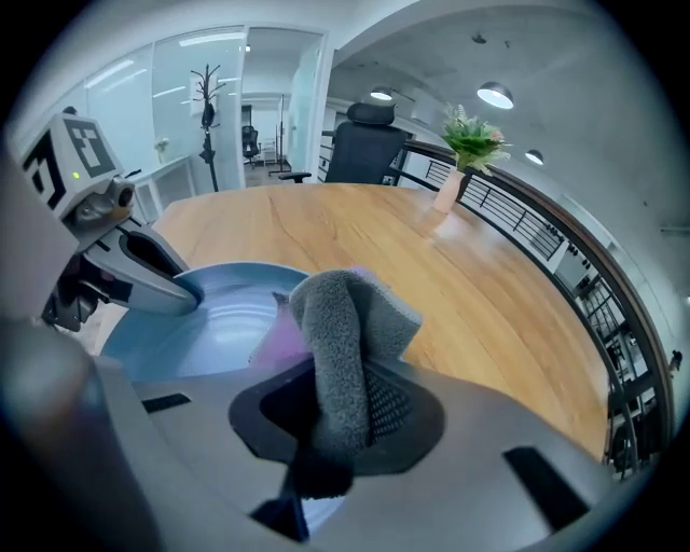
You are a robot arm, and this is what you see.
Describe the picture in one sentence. A wrist-camera view shows a gripper with a grey cloth over a light-blue dish at a wooden table, with another robot gripper at the left and a vase of flowers, an office chair and glass walls beyond.
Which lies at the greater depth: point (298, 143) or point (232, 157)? point (298, 143)
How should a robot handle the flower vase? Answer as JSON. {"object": "flower vase", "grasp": "around the body of the vase, below the flowers", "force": "gentle but secure", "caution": "keep it upright and avoid crushing the flowers or leaves"}
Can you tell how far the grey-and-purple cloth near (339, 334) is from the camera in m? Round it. approximately 0.08 m
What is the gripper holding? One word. Cloth
